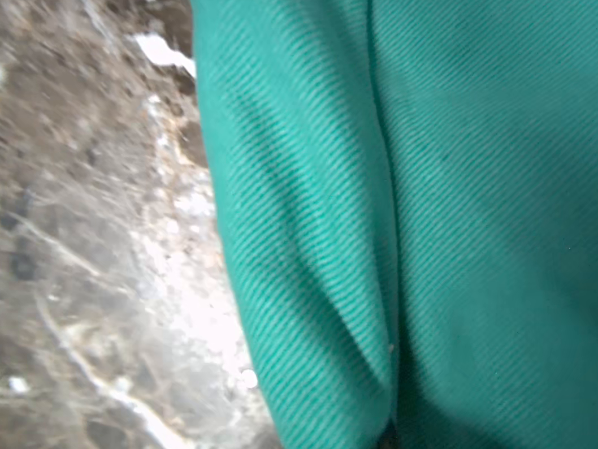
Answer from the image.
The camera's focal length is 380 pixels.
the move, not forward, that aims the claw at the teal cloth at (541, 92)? To center the teal cloth at (541, 92) on the tool axis, the gripper moves 5.0 cm to the right and 6.8 cm up.
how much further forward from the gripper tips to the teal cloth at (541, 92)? Projected onto the approach axis, the distance from the fingertips to the teal cloth at (541, 92) comes to 3.4 cm.
